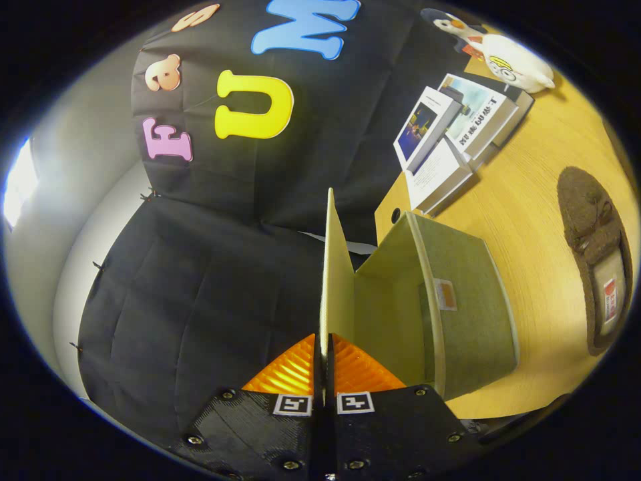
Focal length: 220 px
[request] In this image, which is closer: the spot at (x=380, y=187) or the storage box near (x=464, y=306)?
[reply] the storage box near (x=464, y=306)
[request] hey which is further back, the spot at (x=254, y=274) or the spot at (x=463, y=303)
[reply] the spot at (x=254, y=274)
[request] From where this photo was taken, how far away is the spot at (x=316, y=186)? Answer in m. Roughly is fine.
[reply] 0.86 m
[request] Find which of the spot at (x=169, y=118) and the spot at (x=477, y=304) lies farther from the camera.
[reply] the spot at (x=169, y=118)
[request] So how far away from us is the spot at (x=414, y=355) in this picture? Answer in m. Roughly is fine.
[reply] 0.31 m
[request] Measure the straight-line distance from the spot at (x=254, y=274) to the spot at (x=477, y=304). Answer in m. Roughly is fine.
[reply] 0.83 m
